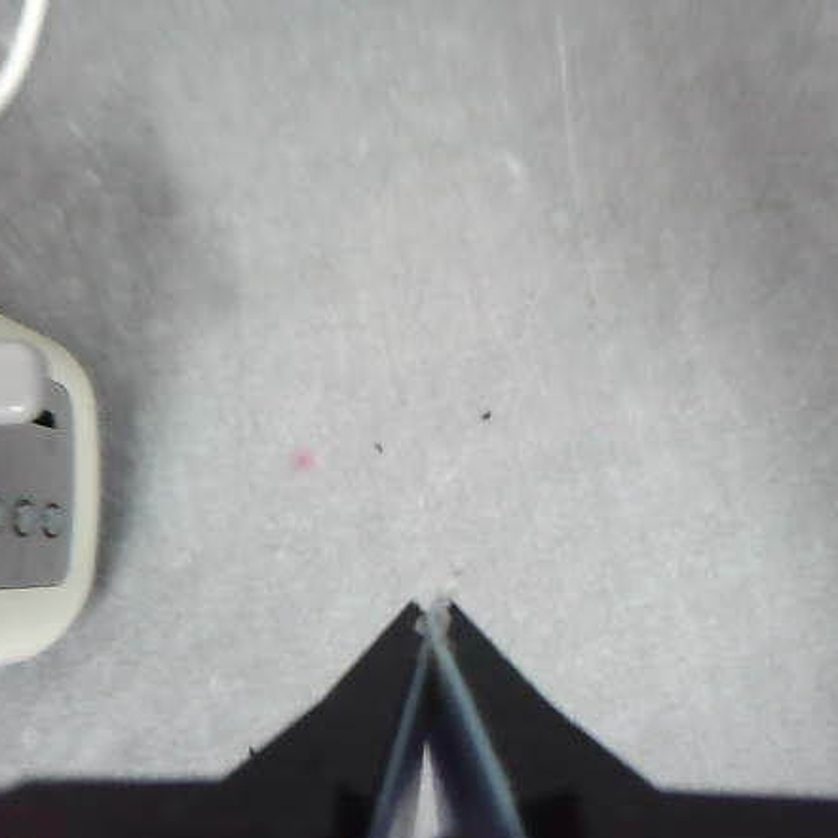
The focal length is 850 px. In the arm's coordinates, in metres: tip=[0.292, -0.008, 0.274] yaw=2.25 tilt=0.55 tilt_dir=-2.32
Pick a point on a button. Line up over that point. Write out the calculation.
Button: pixel (23, 512)
Spot straight below the gripper: (491, 607)
Offset right in the image ≈ -0.171 m
Offset up in the image ≈ 0.034 m
Image right, in the arm's axes = (cos(yaw), sin(yaw)) = (cos(2.25), sin(2.25)) = (-0.628, 0.778)
Image up, in the arm's axes = (-sin(yaw), cos(yaw)) = (-0.778, -0.628)
Move = offset right × image right + offset up × image up = -0.171 × (-0.628, 0.778) + 0.034 × (-0.778, -0.628) = (0.081, -0.154) m
New position = tip + move = (0.292, -0.008) + (0.081, -0.154) = (0.373, -0.162) m
Length of the move = √(0.081² + (-0.154)²) = 0.174 m
Already lined up (within 0.02 m)? 0.174 ≥ 0.02, so no
